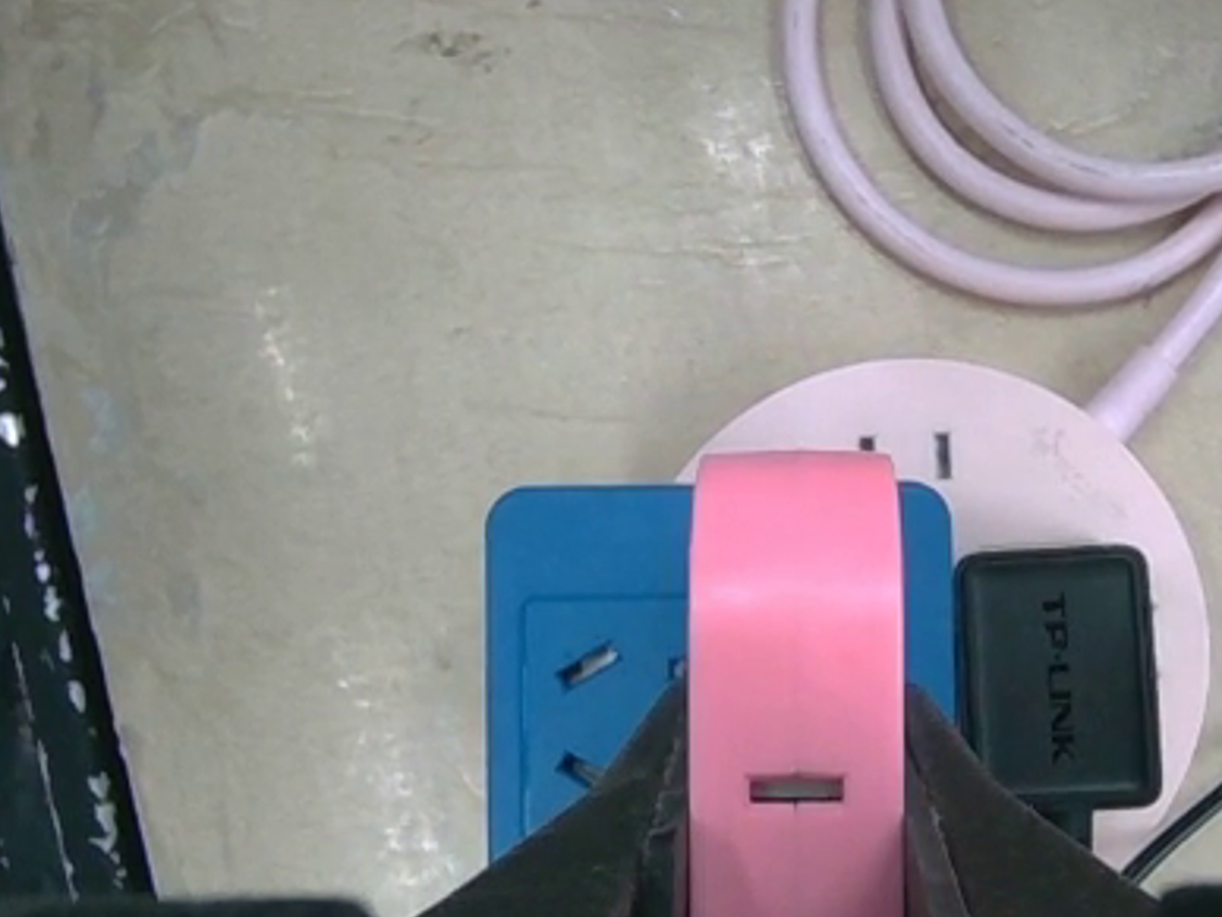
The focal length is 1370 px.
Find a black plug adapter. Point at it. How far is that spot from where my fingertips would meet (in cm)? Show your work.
Where the fingertips would meet: at (798, 700), depth ~ 14.8 cm
Black plug adapter: at (1053, 603), depth ~ 18.2 cm
Ahead = object depth - fingertip depth = 18.2 - 14.8 = 3.4 cm
Right of the fingertips ~ 3.3 cm
Down from the fingertips ~ -0.7 cm
Total distance = sqrt(ahead**2 + right**2 + down**2) = sqrt(3.4**2 + 3.3**2 + (-0.7)**2) = 4.8 cm
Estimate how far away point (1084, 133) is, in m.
0.264
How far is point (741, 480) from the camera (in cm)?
10.9
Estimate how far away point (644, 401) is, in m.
0.260
